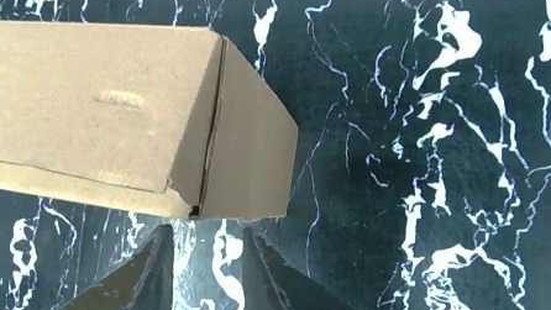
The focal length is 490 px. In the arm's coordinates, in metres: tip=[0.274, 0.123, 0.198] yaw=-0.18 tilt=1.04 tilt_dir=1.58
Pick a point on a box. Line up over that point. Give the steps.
Box: pixel (142, 119)
Where the gripper would land: (295, 239)
Error right in the picture ≈ -0.017 m
Error up in the picture ≈ 0.036 m
Picture right, in the arm's axes = (cos(yaw), sin(yaw)) = (cos(-0.18), sin(-0.18)) = (0.984, -0.179)
Picture up, in the arm's axes = (-sin(yaw), cos(yaw)) = (0.179, 0.984)
Move = error right * picture right + error up * picture up = -0.017 * (0.984, -0.179) + 0.036 * (0.179, 0.984) = (-0.010, 0.038) m
New position = tip + move = (0.274, 0.123) + (-0.010, 0.038) = (0.264, 0.161) m
Length of the move = sqrt((-0.010)^2 + 0.038^2) = 0.039 m
Lined up to begin with (within 0.02 m)? 0.039 >= 0.02, so no
